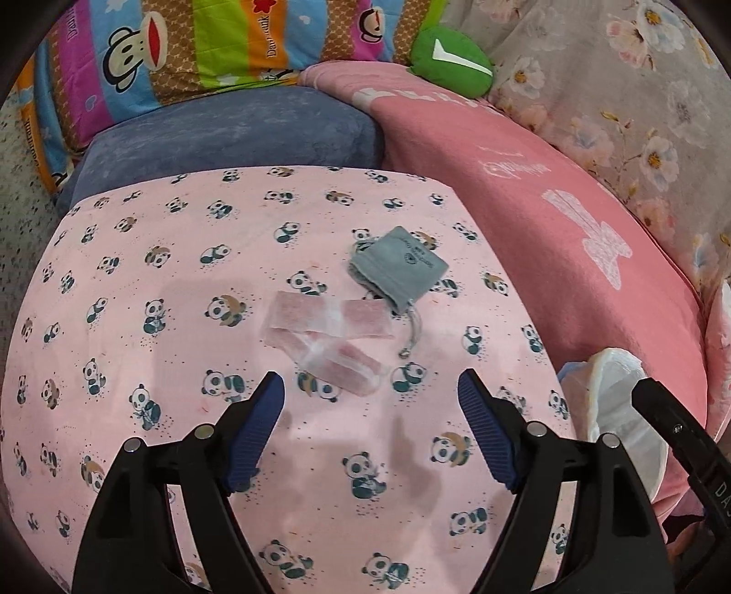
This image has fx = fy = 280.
* **point column 470, row 234 compared to point column 298, row 440, nearer:** point column 298, row 440
* **estimated 3D distance, point column 345, row 370 to point column 528, row 229 (millimeters):** 351
* **range point column 470, row 234 to point column 251, row 146 (millimeters):** 419
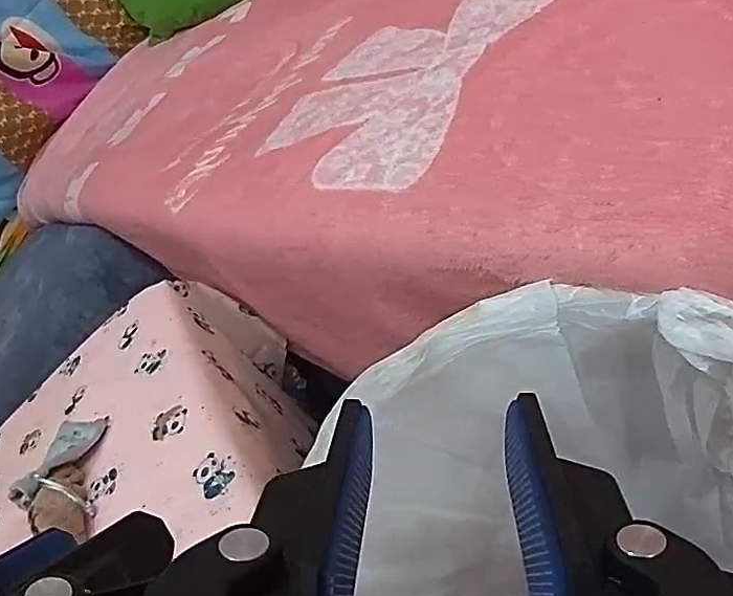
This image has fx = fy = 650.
* **point column 558, row 108 compared to point column 285, row 413, nearer:** point column 558, row 108
* **estimated 3D distance, point column 230, row 458 to point column 131, row 203 (millimeters):** 401
* **range point column 285, row 413 to point column 558, row 108 (millimeters):** 354
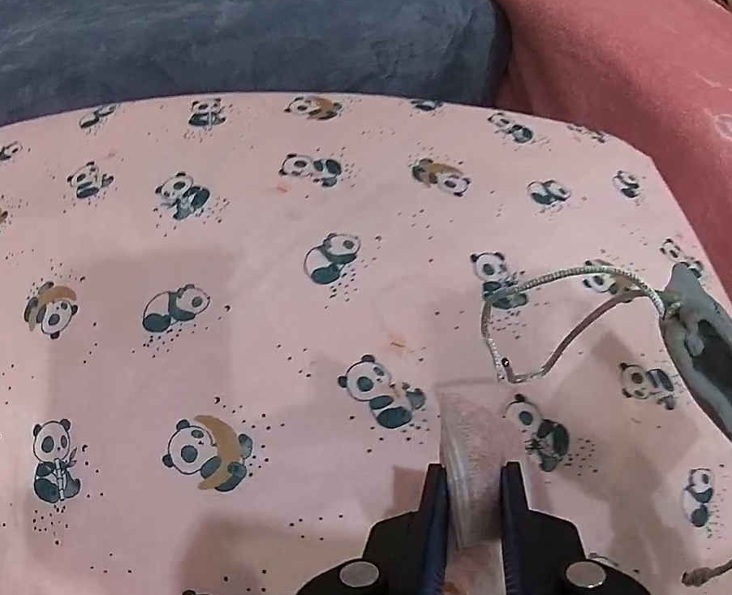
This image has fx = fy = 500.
* **point column 513, row 7 compared to point column 610, row 549, nearer:** point column 610, row 549
* **estimated 3D distance, point column 110, row 454 to point column 610, row 549 (millimeters):** 213
* **range point column 359, row 331 to point column 513, row 7 (millimeters):** 477
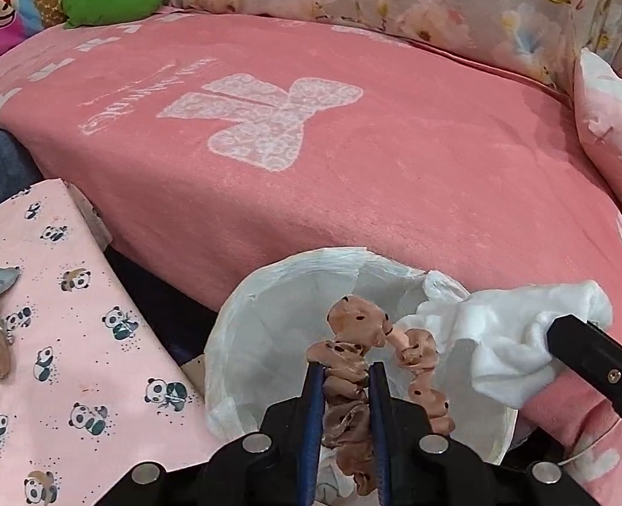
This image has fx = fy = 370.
* **point column 258, row 380 compared to point column 311, row 123, nearer:** point column 258, row 380
* **estimated 3D distance, point column 267, row 446 to point column 468, row 28 (millimeters):** 901
* **range point column 411, row 27 to point column 258, row 380 (millimeters):** 832
